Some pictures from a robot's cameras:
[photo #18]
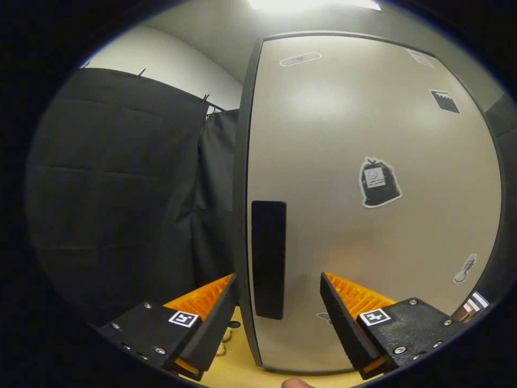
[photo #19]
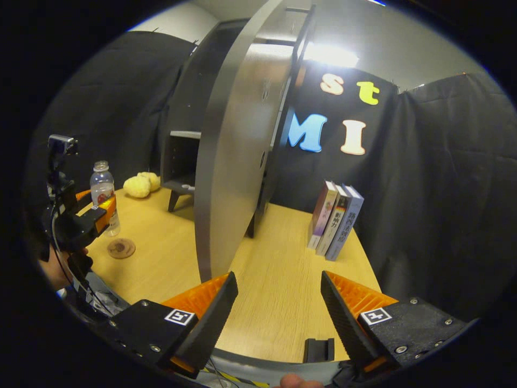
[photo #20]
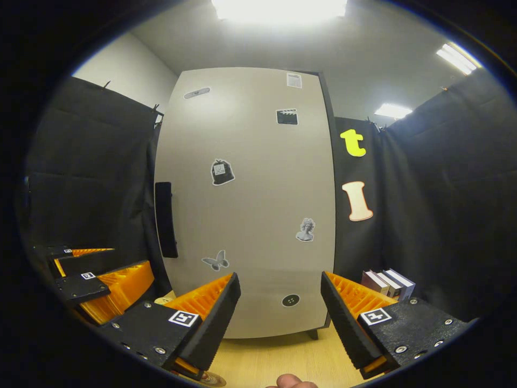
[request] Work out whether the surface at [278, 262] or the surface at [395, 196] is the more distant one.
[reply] The surface at [395, 196]
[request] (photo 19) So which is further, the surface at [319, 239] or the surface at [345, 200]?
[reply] The surface at [319, 239]
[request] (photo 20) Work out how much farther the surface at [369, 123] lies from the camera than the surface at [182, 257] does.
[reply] ~85.5 cm
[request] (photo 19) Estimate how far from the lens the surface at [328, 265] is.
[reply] ~45.6 cm
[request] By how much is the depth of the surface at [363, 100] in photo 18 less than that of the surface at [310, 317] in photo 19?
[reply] 12.5 cm
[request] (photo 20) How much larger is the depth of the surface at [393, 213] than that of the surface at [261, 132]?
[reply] ~53.9 cm
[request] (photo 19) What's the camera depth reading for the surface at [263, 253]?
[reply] ~48.4 cm
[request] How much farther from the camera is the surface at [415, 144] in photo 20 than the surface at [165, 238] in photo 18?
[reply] 11.0 cm
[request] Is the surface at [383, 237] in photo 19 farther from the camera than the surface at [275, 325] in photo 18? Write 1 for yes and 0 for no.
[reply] 1
